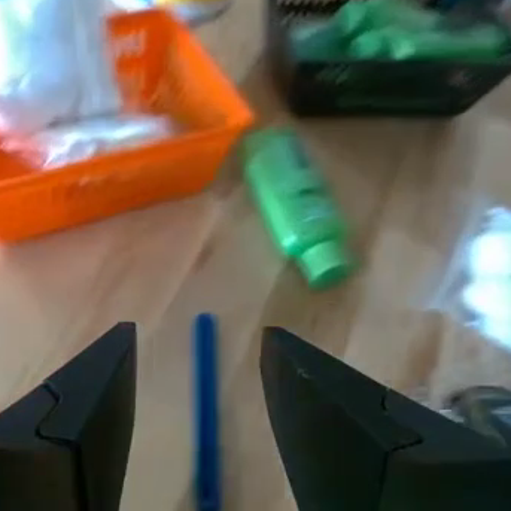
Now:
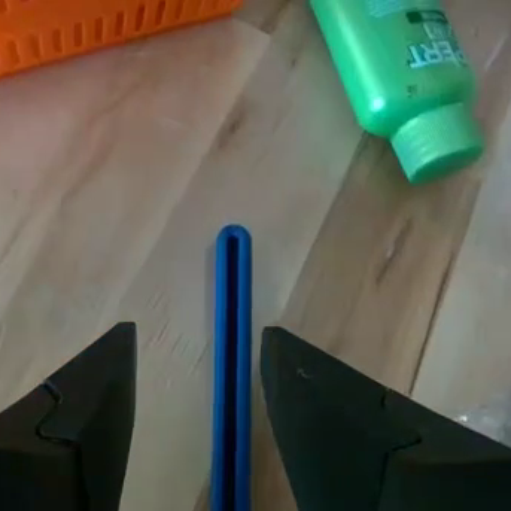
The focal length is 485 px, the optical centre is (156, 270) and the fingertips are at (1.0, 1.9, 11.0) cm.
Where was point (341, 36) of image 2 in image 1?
[266, 203]
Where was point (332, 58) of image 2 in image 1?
[261, 215]
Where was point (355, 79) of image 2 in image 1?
[274, 227]
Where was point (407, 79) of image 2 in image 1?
[302, 227]
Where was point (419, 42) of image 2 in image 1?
[310, 206]
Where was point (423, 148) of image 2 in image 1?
[315, 266]
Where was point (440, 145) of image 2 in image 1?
[324, 264]
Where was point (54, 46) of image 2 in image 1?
[96, 211]
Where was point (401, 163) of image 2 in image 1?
[304, 275]
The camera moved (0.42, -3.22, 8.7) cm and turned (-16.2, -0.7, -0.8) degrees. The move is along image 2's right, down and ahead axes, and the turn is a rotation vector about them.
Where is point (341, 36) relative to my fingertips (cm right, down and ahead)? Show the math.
Match in image 1: (266, 203)
Lens distortion: small
Corrected for the turn = (266, 203) rotated by (16.2, 0.7, 0.8) degrees = (284, 55)
Parallax in x = 284 - 341 = -57 px
Pixels from centre = 284 - 156 = 128 px
Depth = (focal length * move right - pixels from centre * move ahead) / parallax = (485 * 0.42 - 128 * 8.7) / (-57) = (203.7 - 1113.6) / (-57) = -909.9 / (-57) = 16.0 cm
Right of the camera = (x - centre x) * depth / focal length = (341 - 156) * 16.0 / 485 = 6.1 cm
Down from the camera = (y - centre y) * depth / focal length = (36 - 270) * 16.0 / 485 = -7.7 cm
From the fingertips = (right, down, depth) - fingertips = (6.1, -7.7, 16.0) - (1.0, 1.9, 11.0) = (5.1, -9.6, 5.0) cm
If I closed now, would that point be between the fingertips? no
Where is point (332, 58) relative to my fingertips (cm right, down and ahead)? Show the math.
Match in image 1: (261, 215)
Lens distortion: small
Corrected for the turn = (261, 215) rotated by (16.2, 0.7, 0.8) degrees = (277, 69)
Parallax in x = 277 - 332 = -55 px
Pixels from centre = 277 - 156 = 121 px
Depth = (focal length * move right - pixels from centre * move ahead) / parallax = (485 * 0.42 - 121 * 8.7) / (-55) = (203.7 - 1052.7) / (-55) = -849 / (-55) = 15.4 cm
Right of the camera = (x - centre x) * depth / focal length = (332 - 156) * 15.4 / 485 = 5.6 cm
Down from the camera = (y - centre y) * depth / focal length = (58 - 270) * 15.4 / 485 = -6.7 cm
From the fingertips = (right, down, depth) - fingertips = (5.6, -6.7, 15.4) - (1.0, 1.9, 11.0) = (4.6, -8.6, 4.4) cm
If I closed now, would that point be between the fingertips? no
